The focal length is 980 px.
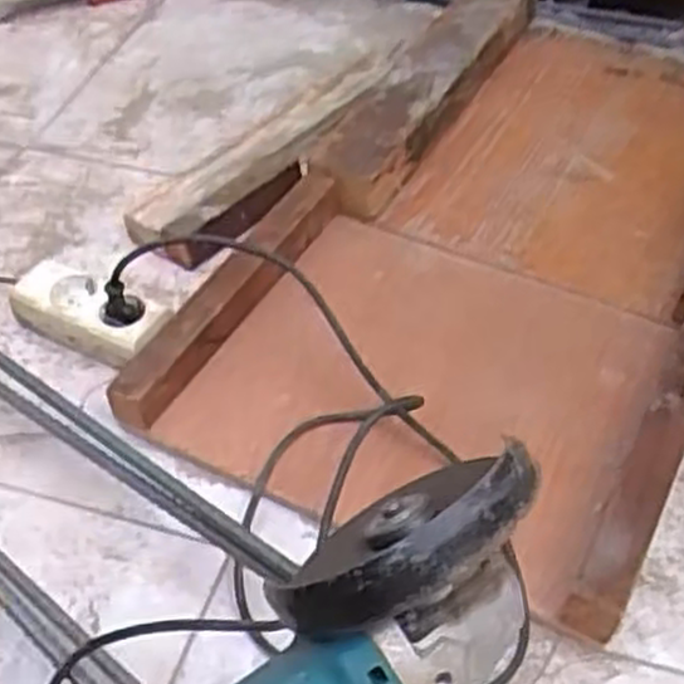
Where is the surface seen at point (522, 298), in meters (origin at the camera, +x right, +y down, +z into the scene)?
(0.162, -0.039, 0.890)

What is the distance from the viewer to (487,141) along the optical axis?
1.030 meters

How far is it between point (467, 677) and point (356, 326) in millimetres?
538

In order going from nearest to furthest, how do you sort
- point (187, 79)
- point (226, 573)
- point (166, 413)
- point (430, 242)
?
1. point (226, 573)
2. point (166, 413)
3. point (430, 242)
4. point (187, 79)

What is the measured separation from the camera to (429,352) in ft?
2.815

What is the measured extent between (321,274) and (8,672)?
0.428m

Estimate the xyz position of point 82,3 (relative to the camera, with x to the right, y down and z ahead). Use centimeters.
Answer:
(-33.2, -43.2, 127.2)

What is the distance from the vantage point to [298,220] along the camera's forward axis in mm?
906

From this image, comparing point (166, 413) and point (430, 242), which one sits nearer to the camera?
point (166, 413)

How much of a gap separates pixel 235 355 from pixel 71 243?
0.258 m

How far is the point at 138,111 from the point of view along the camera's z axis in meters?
1.126

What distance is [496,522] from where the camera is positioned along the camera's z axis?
327 mm

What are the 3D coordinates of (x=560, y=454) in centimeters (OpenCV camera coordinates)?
(17.2, 8.9, 77.5)

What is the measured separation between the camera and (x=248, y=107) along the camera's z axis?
110.2cm

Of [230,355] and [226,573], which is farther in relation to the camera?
[230,355]

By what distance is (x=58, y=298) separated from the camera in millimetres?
851

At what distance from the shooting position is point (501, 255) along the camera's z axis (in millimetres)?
924

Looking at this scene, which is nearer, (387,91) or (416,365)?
(416,365)

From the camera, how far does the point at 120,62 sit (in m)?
1.227

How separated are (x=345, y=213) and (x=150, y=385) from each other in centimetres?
28.0

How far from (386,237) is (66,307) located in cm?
30.0

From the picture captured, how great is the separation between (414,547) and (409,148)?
0.697 meters

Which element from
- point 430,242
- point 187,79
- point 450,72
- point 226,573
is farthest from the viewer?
point 187,79
